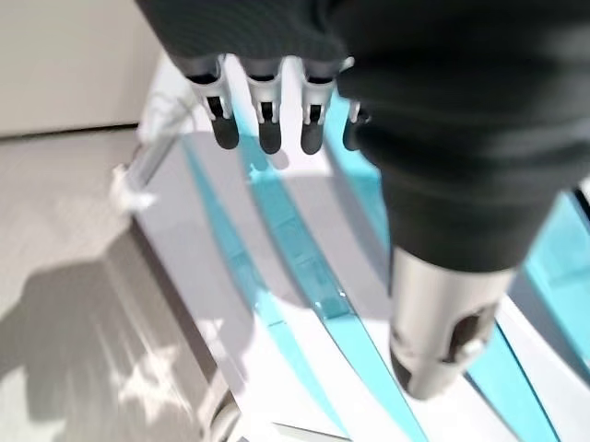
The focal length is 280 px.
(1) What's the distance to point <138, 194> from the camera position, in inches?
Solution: 17.0
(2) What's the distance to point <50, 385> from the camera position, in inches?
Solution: 17.3
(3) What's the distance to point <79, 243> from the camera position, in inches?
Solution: 21.1
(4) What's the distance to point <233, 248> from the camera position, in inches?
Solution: 12.5
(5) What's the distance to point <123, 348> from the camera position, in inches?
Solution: 20.2
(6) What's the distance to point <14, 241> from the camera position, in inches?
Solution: 18.9
